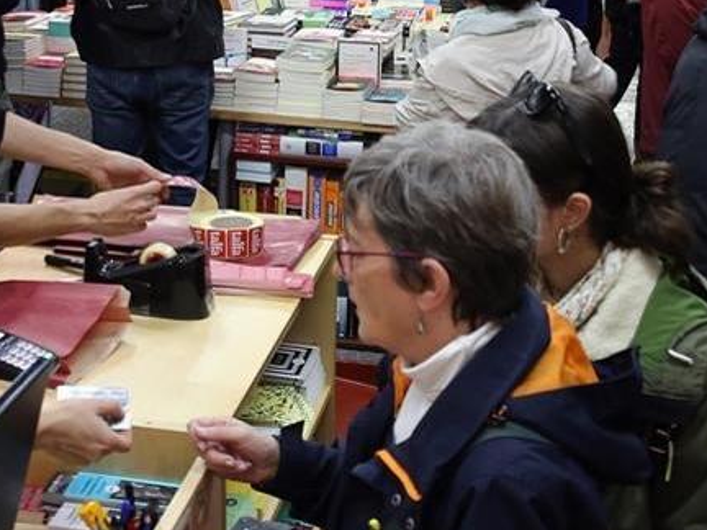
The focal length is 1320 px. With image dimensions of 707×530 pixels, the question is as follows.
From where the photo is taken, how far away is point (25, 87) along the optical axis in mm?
4551

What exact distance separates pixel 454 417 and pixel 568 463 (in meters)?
0.12

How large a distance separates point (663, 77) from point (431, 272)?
273 cm

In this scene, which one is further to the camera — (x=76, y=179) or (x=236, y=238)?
(x=76, y=179)

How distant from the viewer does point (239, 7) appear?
16.2 ft

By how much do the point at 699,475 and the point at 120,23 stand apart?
108 inches

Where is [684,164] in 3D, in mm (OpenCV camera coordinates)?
(747, -230, 3003)

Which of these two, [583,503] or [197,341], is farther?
[197,341]

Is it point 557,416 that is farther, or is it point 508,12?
point 508,12

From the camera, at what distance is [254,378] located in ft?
7.53

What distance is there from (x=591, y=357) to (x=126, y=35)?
8.75ft

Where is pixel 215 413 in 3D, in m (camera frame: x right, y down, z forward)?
(-0.22, 0.24, 2.14)

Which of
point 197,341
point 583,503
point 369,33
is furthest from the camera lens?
point 369,33

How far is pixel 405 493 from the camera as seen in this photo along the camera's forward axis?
1407 millimetres

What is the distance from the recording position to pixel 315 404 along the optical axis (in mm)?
2726

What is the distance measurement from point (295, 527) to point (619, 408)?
0.48 metres

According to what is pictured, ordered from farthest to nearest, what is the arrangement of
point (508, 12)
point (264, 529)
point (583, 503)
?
point (508, 12), point (264, 529), point (583, 503)

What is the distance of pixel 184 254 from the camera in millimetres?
2504

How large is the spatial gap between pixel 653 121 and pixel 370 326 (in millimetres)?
2998

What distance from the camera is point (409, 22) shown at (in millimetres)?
4932

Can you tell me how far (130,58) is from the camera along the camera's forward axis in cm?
403

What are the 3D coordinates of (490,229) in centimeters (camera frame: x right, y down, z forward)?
(15, -4, 143)

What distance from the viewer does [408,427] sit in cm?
152
